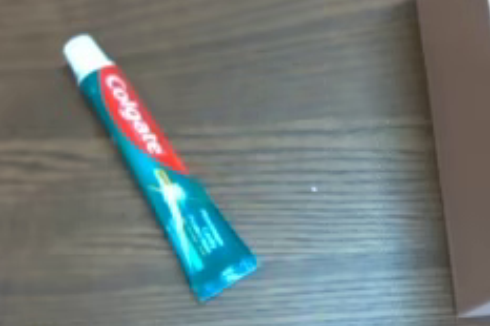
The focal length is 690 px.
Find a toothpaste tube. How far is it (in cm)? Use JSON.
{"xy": [219, 259], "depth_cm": 31.8}
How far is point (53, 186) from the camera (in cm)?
33.4
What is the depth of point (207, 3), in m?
0.378
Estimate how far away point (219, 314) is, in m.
0.320
